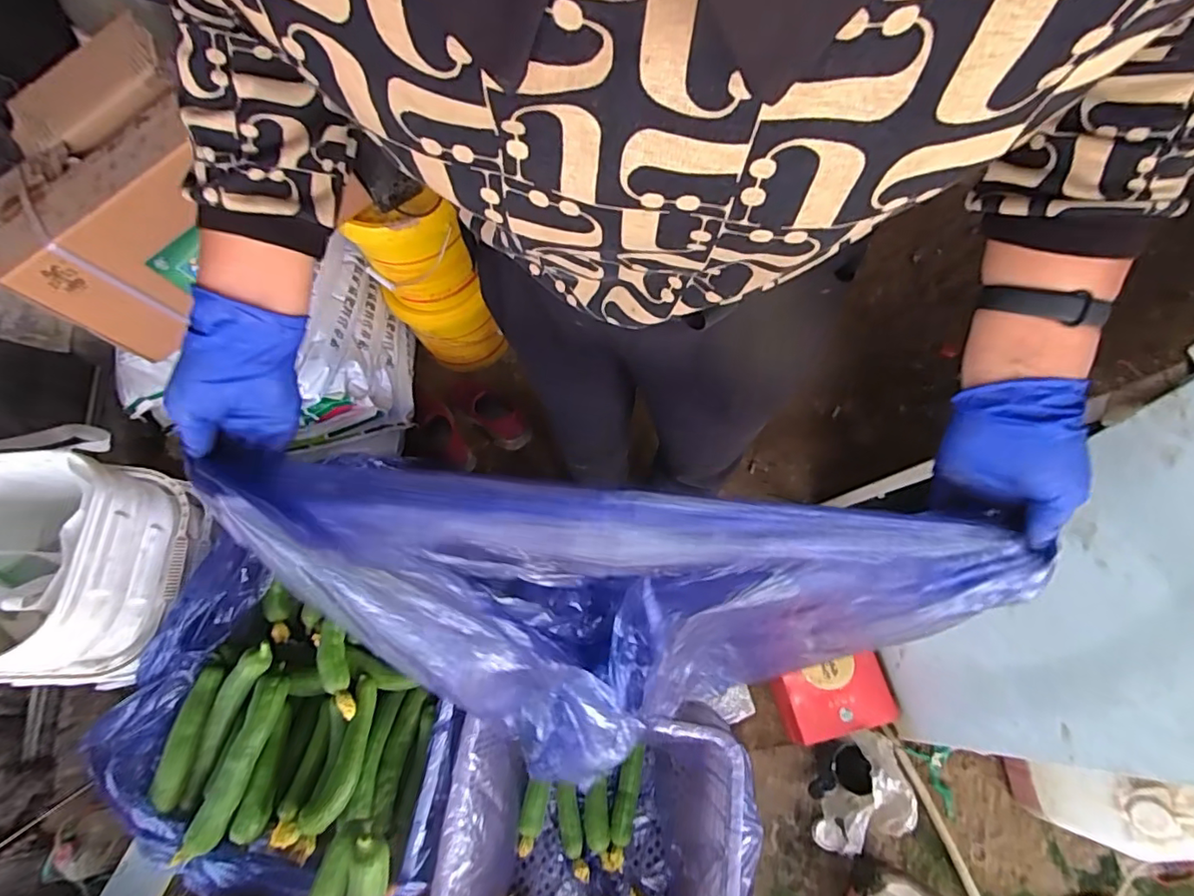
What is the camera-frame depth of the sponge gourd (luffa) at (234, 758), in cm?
79.0
